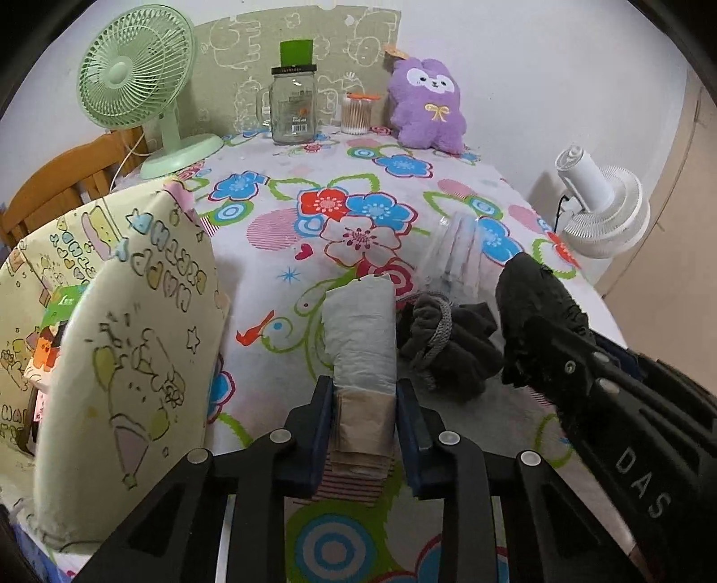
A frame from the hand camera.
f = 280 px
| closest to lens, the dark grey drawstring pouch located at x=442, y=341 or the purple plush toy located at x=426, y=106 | dark grey drawstring pouch |
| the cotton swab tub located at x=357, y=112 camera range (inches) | 15.7 |
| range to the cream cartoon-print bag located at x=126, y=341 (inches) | 2.5 |
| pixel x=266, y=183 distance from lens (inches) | 11.4 |
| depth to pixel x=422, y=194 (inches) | 11.4 |
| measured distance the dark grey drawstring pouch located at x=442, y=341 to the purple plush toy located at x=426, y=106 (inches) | 17.0 |
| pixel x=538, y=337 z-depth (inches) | 4.2 |
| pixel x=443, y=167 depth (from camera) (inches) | 14.0 |
